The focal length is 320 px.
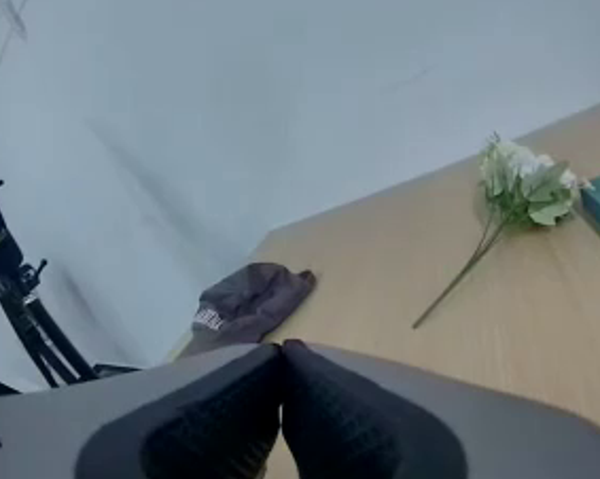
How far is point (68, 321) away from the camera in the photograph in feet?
8.20

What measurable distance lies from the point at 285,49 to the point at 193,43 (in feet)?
1.11

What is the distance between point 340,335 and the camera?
18.95 inches

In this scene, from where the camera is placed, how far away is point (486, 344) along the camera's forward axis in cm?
33.7

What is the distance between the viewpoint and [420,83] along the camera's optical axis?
0.78m

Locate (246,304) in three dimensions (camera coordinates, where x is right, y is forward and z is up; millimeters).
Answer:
(-98, 607, -123)

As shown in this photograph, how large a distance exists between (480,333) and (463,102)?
0.67m

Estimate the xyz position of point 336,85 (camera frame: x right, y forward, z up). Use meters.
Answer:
(0.109, 0.858, 0.436)

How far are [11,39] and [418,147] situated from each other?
2150 mm

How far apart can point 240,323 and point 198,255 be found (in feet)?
3.08

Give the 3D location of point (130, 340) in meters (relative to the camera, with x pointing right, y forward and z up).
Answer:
(-1.174, 2.117, -0.744)

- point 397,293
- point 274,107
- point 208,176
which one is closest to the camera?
point 397,293

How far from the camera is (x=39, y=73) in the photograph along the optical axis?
4.031 feet

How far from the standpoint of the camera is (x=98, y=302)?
2043 millimetres

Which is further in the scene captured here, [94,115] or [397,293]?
[94,115]

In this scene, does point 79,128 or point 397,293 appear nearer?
point 397,293

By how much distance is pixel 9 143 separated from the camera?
5.337 ft

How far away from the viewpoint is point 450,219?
606 mm

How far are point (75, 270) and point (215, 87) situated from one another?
1769 mm

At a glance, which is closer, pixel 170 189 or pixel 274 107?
pixel 274 107

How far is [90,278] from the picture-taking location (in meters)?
1.93

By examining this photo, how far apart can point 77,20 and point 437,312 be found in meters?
1.64

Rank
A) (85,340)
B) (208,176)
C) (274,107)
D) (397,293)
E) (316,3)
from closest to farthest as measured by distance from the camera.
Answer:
(397,293) < (316,3) < (274,107) < (208,176) < (85,340)
